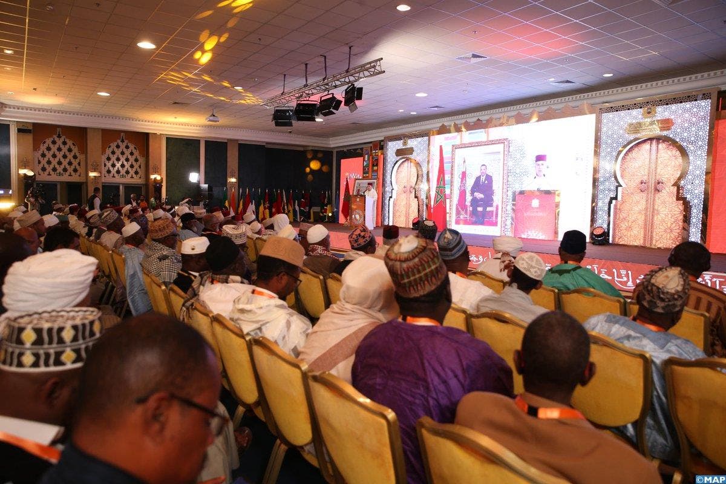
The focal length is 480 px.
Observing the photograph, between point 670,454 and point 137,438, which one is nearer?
point 137,438

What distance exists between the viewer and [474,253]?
9.02m

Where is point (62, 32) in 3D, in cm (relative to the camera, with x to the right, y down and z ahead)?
(-499, -347, 804)

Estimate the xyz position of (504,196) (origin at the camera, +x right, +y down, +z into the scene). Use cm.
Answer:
(386, -124, 1320)

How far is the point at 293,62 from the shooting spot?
31.7 feet

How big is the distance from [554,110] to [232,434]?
1217cm

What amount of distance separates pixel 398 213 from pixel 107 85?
9.56 metres

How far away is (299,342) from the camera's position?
2.33 metres

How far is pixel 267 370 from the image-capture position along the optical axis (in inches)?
80.4

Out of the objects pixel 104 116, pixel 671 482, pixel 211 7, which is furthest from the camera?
pixel 104 116

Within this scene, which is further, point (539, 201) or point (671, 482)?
point (539, 201)

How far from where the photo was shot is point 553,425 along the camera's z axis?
3.83 ft

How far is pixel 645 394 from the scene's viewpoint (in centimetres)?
204

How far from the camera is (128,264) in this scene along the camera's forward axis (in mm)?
4727

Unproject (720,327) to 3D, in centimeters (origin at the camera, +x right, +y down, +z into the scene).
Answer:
(224, 53, 303)

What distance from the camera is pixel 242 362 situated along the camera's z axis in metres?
2.34

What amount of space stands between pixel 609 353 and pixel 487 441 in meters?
1.26

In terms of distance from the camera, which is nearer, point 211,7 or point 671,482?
point 671,482

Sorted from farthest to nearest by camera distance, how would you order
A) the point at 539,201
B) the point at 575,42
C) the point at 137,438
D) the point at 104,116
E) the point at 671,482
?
the point at 104,116 > the point at 539,201 > the point at 575,42 > the point at 671,482 > the point at 137,438

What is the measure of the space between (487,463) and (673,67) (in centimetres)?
1087

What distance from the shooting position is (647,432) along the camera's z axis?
2170 millimetres

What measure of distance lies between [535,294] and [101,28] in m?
7.91

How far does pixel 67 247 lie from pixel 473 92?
9826mm
